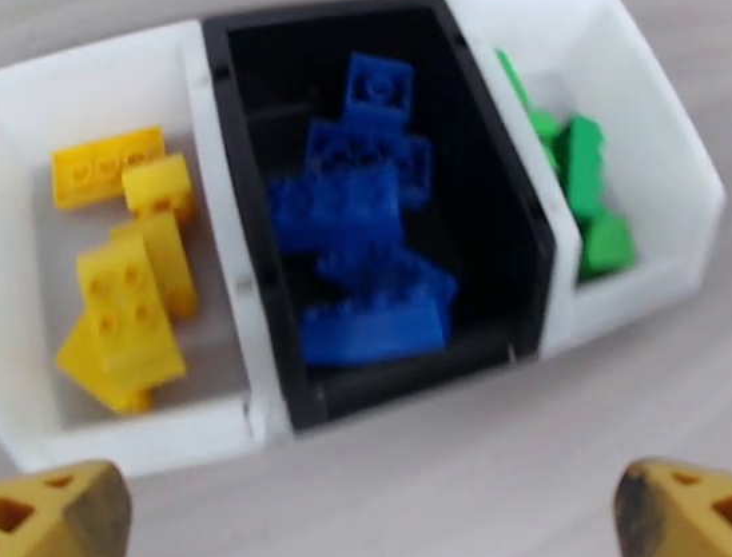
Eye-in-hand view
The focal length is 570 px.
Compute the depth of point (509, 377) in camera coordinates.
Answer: I'd say 28.4 cm.
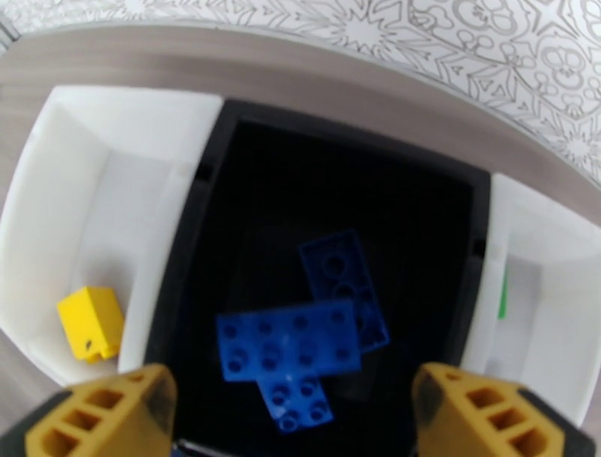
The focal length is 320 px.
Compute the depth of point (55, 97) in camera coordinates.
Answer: I'd say 12.5 cm.
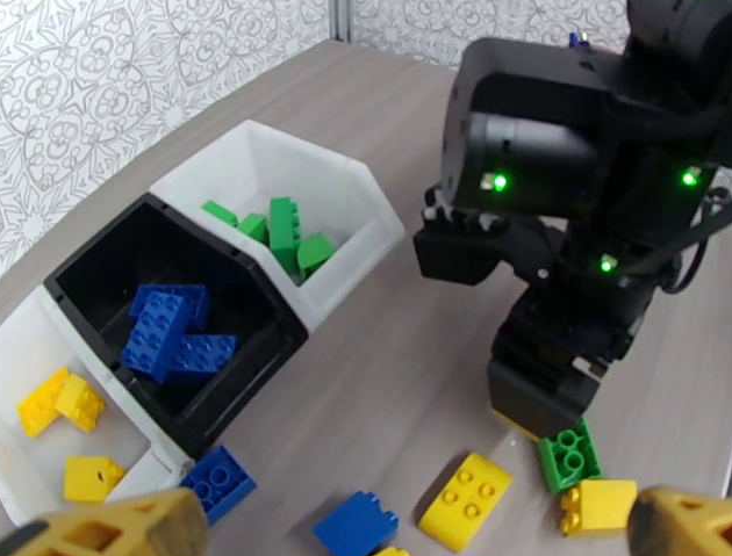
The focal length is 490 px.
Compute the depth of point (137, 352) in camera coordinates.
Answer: I'd say 31.4 cm.
